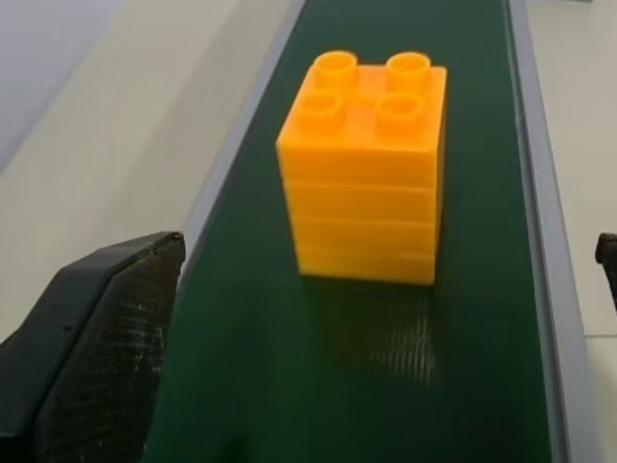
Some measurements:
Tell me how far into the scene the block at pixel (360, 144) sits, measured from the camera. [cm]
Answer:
10.7 cm
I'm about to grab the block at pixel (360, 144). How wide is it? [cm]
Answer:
2.9 cm
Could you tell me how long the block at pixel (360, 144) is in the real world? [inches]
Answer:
1.7 in
